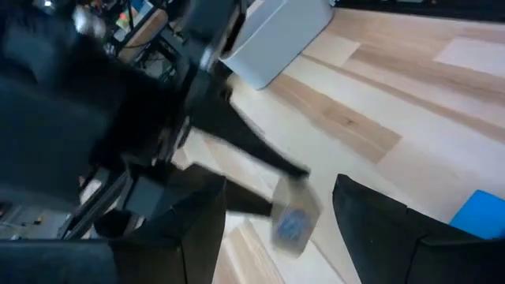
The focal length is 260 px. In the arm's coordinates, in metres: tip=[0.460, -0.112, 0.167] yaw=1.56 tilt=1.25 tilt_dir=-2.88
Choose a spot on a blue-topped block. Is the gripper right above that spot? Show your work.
Blue-topped block: at (479, 218)
Going straight down, the gripper lands at: (290, 198)
Error right in the image: about 0.068 m
Error up in the image: about 0.021 m, after correcting for the viewing angle (in raw pixels, the point is below the landing spot)
Image right, in the arm's axes = (cos(yaw), sin(yaw)) = (cos(1.56), sin(1.56)) = (0.011, 1.000)
Image up, in the arm's axes = (-sin(yaw), cos(yaw)) = (-1.000, 0.011)
Move = error right * image right + error up * image up = 0.068 * (0.011, 1.000) + 0.021 * (-1.000, 0.011) = (-0.020, 0.068) m
Goal = tip + move = (0.460, -0.112) + (-0.020, 0.068) = (0.440, -0.044) m
Distance to move = sqrt((-0.020)^2 + 0.068^2) = 0.071 m
Lined up (within 0.02 m)? 0.071 >= 0.02, so no
